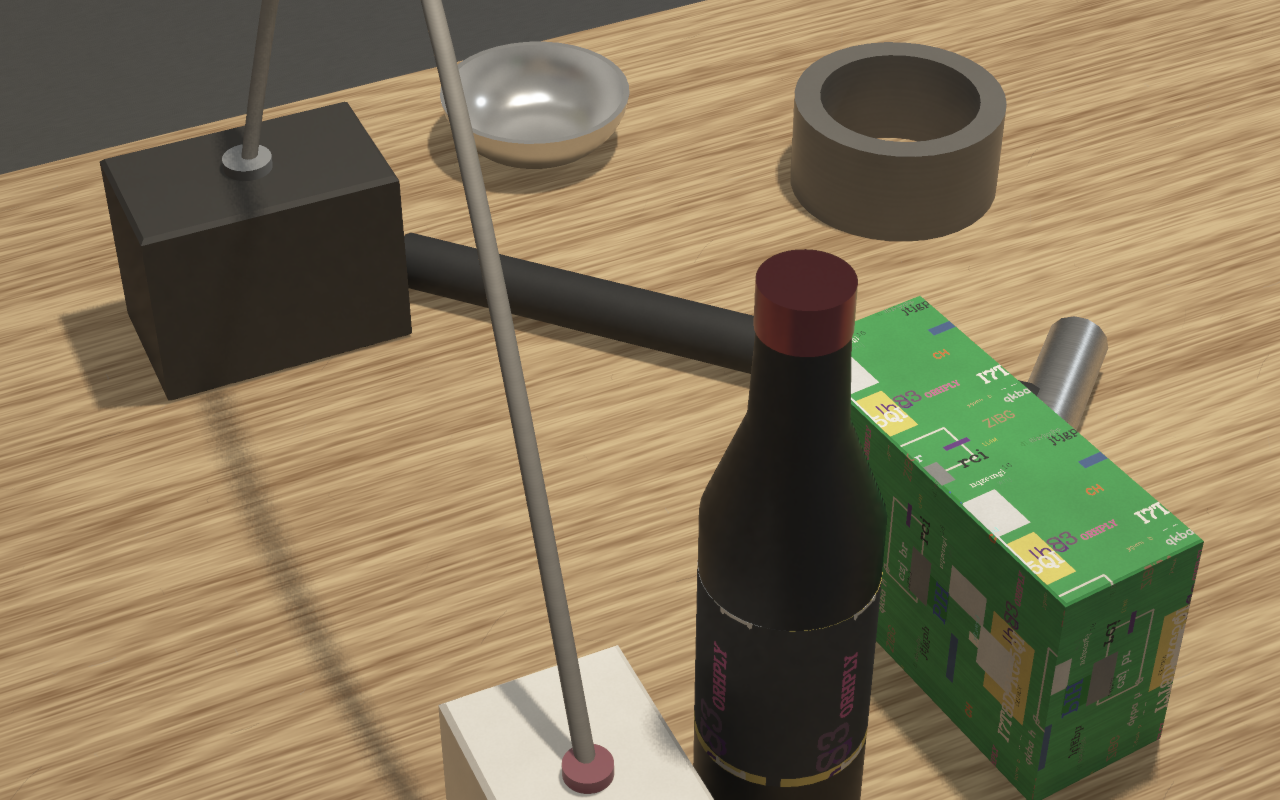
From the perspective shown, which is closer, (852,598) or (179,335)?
(852,598)

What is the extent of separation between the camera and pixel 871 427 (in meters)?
0.81

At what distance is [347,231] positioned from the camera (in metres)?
0.96

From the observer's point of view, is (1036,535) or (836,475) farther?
(1036,535)

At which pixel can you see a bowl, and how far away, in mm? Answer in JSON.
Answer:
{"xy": [541, 102], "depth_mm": 1146}

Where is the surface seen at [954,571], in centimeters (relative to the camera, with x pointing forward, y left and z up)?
(79.5, -11.1, -6.0)

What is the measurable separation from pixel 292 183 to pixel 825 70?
0.927ft

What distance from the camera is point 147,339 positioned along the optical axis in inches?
38.64

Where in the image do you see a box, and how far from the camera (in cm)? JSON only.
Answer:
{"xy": [1015, 558], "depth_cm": 75.7}

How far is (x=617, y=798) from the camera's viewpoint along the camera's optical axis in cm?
70.8

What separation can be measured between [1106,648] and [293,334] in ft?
1.28

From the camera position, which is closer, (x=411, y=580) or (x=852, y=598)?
(x=852, y=598)

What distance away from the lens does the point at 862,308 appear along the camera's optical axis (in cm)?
102.6

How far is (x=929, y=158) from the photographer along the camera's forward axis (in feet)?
3.40

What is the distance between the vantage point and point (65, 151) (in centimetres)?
222.0

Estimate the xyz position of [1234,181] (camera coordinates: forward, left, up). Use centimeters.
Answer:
(110.3, -29.0, 10.7)

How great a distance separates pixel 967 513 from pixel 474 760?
0.19 m

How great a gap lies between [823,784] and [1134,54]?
1.859 ft

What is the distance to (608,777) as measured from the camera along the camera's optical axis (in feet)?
2.33
